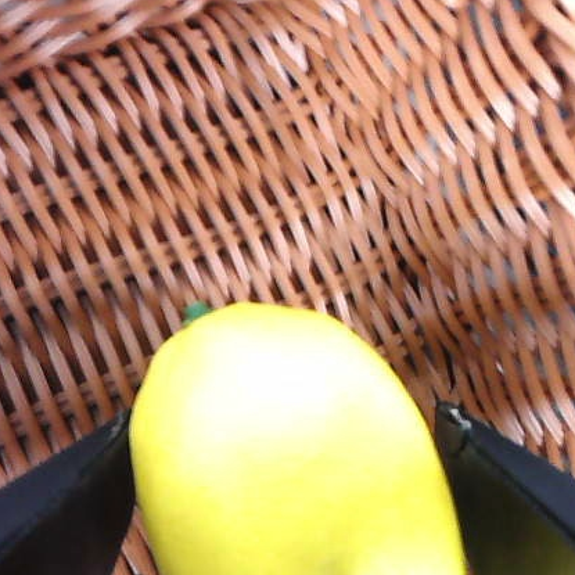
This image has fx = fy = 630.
Determine the axial distance between the fingertips and the basket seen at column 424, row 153. Measure in cm. Round it. Reply in plain English. -> Projected onto the approach axis, the distance from the fingertips to the basket comes to 3 cm.
sideways and vertical correction to aim the gripper at the basket (cm)? Round it. Reply in plain English. -> Aligning the claw with the basket in the gripper's own frame takes 3 cm right and 5 cm up.
How far does the lemon sit from the gripper fingertips (cm)? Round it. Reply in plain English. -> From the end effector fingertips to the lemon it is 4 cm.
